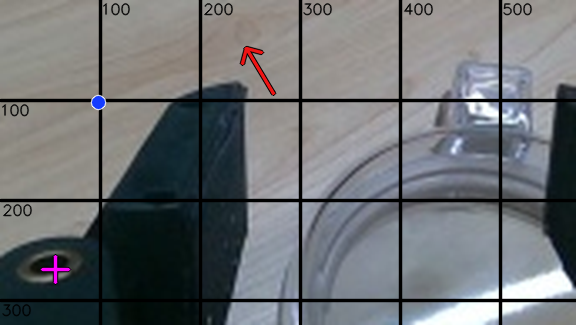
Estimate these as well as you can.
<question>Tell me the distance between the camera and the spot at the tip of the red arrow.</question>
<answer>~0.304 m</answer>
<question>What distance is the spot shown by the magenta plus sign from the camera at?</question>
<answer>~0.071 m</answer>
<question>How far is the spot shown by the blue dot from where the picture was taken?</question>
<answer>~0.288 m</answer>
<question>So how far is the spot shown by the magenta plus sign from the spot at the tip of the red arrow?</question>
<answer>~0.240 m</answer>
